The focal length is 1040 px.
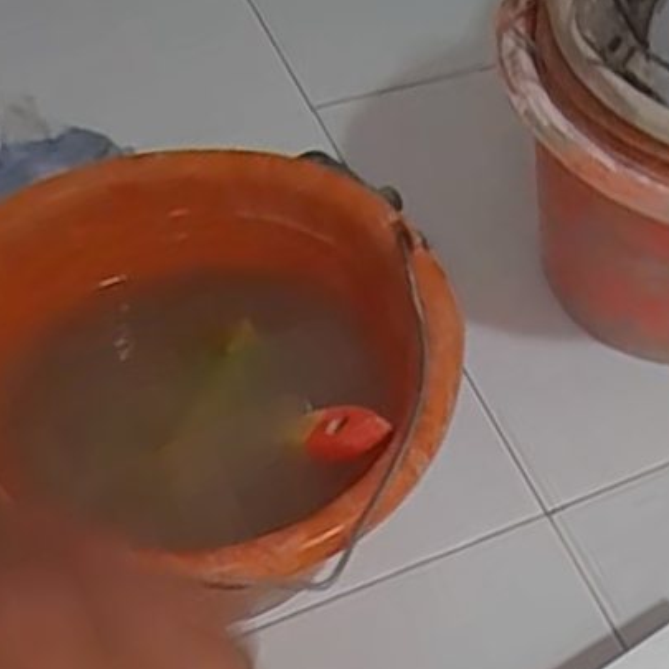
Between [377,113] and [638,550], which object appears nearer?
[638,550]

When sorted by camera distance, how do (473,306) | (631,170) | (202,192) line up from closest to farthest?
(631,170) < (202,192) < (473,306)

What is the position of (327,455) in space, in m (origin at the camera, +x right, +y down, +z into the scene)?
(-0.002, 0.056, 0.494)

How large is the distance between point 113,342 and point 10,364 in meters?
0.052

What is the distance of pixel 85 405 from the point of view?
1.869 feet

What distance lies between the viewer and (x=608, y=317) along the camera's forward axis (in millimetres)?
681

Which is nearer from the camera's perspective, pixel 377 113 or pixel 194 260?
pixel 194 260

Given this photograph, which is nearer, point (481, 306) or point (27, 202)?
point (27, 202)

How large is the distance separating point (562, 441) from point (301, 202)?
216 millimetres

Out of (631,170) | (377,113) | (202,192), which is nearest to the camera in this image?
(631,170)

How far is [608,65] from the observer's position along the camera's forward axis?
21.02 inches

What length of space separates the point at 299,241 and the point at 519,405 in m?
0.172

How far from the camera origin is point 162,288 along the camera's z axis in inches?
23.28

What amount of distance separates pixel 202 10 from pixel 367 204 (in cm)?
60.6

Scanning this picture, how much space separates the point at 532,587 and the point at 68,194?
0.334 metres

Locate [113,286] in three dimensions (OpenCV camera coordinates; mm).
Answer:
(-120, -27, 591)

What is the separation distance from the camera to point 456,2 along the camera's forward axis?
1.205m

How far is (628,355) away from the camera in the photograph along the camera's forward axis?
2.224ft

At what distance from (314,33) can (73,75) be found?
273 mm

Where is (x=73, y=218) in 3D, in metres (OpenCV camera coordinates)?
(-0.137, -0.062, 0.575)

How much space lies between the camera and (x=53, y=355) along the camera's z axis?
0.572m

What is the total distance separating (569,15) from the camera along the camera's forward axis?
559 mm

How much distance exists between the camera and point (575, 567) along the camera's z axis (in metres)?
0.597
